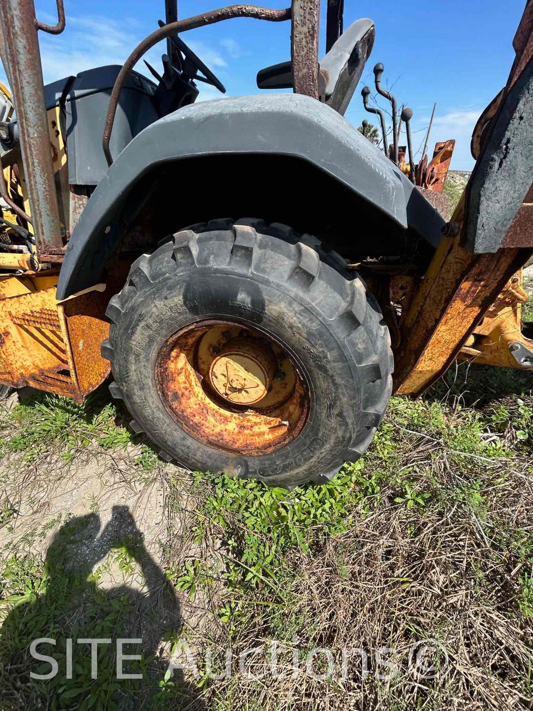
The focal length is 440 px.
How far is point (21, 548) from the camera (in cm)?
245.0
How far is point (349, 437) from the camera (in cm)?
209.7
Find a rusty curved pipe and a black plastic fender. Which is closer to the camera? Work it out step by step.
Rusty curved pipe: at (169, 32), depth ≈ 195.6 cm
Black plastic fender: at (244, 136), depth ≈ 172.2 cm
Depths: 172.2 < 195.6
Closer to the camera: black plastic fender
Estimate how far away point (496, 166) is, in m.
1.569
